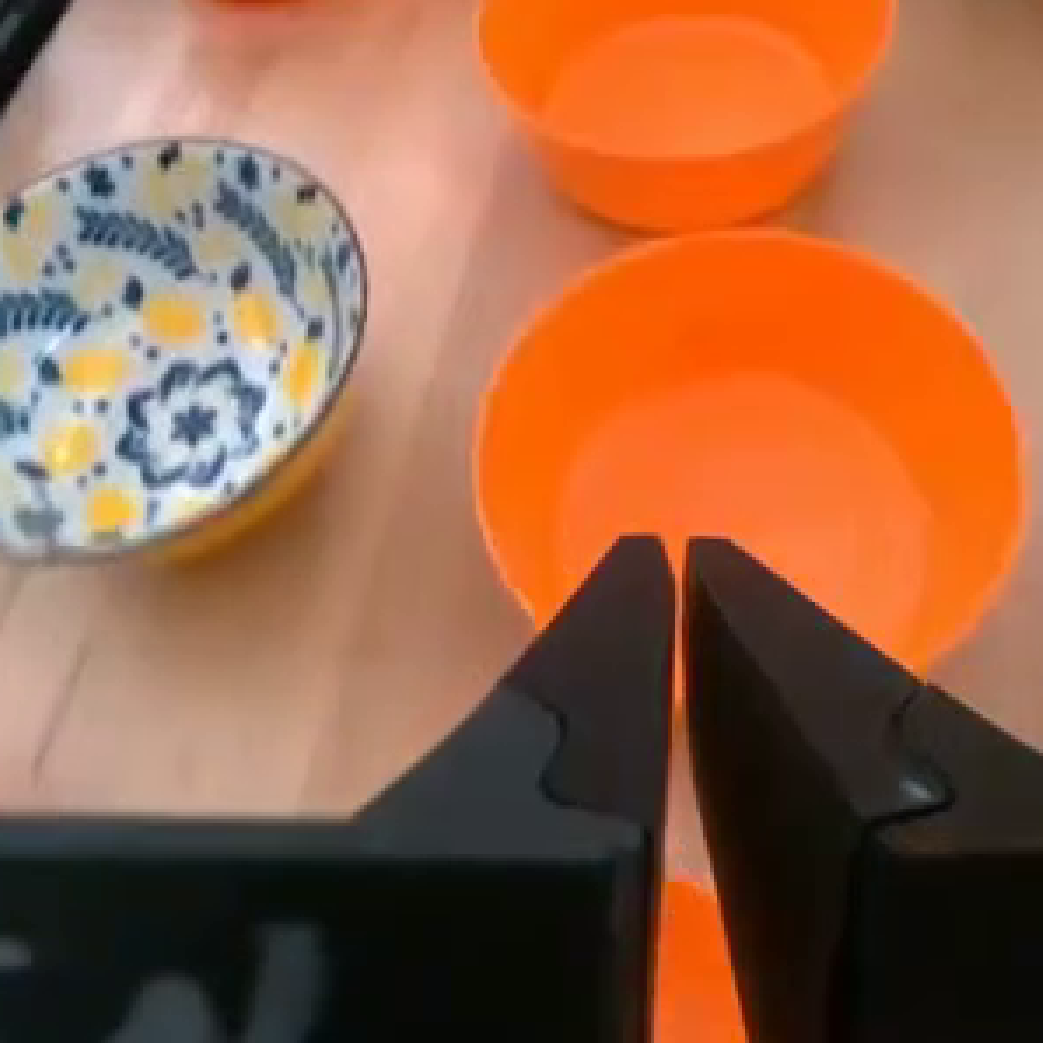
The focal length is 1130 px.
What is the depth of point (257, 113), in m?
0.386
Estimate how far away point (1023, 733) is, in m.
0.258
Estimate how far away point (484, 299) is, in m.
0.333
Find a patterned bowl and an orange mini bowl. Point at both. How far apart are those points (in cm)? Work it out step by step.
Patterned bowl: pixel (124, 348), depth: about 31.7 cm
Orange mini bowl: pixel (691, 1), depth: about 37.5 cm
Difference in the image plane: about 20.4 cm
Depth difference = 37.5 - 31.7 = 5.8 cm
Distance = sqrt(difference in the image plane^2 + depth difference^2) = sqrt(20.4^2 + 5.8^2) = 21.2 cm
